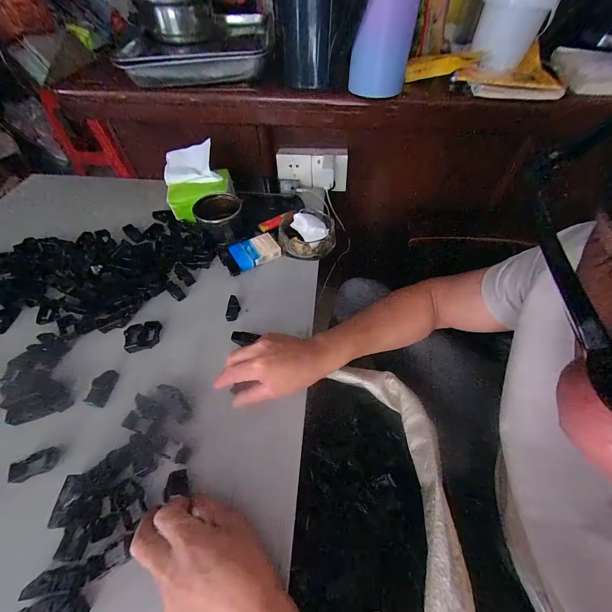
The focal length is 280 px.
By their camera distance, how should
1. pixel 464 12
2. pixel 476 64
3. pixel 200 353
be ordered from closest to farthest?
pixel 200 353, pixel 476 64, pixel 464 12

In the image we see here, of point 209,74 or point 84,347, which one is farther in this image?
point 209,74

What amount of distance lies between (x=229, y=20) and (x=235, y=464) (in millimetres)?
1039

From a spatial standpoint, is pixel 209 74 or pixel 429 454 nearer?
pixel 429 454

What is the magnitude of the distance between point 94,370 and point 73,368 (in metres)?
0.032

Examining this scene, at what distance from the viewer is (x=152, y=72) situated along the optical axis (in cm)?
51.2

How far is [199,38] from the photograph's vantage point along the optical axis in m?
0.653

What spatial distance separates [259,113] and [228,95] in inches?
2.46

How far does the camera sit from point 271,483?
0.336m

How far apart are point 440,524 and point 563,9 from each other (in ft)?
2.832

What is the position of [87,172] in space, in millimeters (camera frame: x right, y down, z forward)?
(-1379, -843, 1764)

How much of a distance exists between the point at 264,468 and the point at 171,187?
56.0cm

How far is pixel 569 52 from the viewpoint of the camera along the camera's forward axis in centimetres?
54.0

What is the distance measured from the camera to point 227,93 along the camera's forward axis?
53.5cm

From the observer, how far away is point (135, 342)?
0.433 m

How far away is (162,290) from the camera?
50.6 centimetres

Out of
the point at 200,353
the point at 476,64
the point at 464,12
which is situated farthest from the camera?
the point at 464,12

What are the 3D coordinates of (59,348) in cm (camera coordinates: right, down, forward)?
(-38.2, 6.6, 43.1)

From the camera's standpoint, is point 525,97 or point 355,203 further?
point 355,203

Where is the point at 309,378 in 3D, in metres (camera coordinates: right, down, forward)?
(0.005, 0.096, 0.361)

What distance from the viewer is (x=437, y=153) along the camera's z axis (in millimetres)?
612

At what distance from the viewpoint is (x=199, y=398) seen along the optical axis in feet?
1.248
